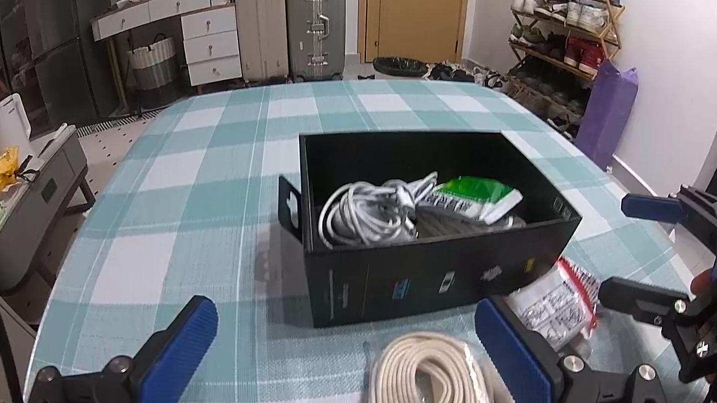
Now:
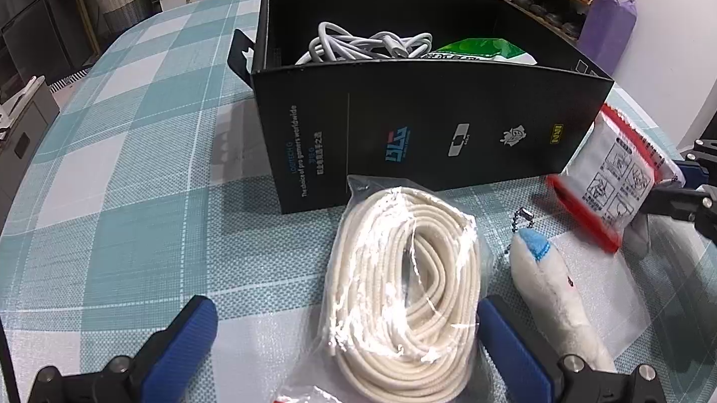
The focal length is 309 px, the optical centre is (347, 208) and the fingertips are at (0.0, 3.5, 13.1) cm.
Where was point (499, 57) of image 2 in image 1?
[487, 205]
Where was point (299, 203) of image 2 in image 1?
[327, 322]
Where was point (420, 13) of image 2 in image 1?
[428, 152]
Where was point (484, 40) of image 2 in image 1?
[479, 181]
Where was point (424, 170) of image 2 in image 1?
[420, 302]
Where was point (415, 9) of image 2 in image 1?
[424, 149]
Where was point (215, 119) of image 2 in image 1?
[256, 236]
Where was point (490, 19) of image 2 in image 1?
[487, 155]
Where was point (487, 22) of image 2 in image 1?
[484, 158]
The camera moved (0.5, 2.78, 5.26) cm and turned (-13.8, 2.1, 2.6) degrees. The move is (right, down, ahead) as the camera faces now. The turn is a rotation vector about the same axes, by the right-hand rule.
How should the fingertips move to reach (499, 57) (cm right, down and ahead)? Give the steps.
Match in image 1: (487, 205)
Lens distortion: too large to triangulate
Estimated depth ≈ 13.6 cm
Right of the camera ≈ 8.1 cm
Down from the camera ≈ -8.0 cm
Offset = (right, down, depth) - fingertips = (8.1, -8.0, 13.6) - (0.0, 3.5, 13.1) = (8.1, -11.5, 0.5) cm
Would closing now pinch that exact spot? no
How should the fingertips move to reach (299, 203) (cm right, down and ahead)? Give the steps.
Match in image 1: (327, 322)
Lens distortion: too large to triangulate
Estimated depth ≈ 13.7 cm
Right of the camera = (x - centre x) × depth / focal length = (299 - 347) × 13.7 / 309 = -2.1 cm
Down from the camera = (y - centre y) × depth / focal length = (203 - 208) × 13.7 / 309 = -0.2 cm
Offset = (right, down, depth) - fingertips = (-2.1, -0.2, 13.7) - (0.0, 3.5, 13.1) = (-2.1, -3.7, 0.6) cm
Would closing now pinch that exact spot? no
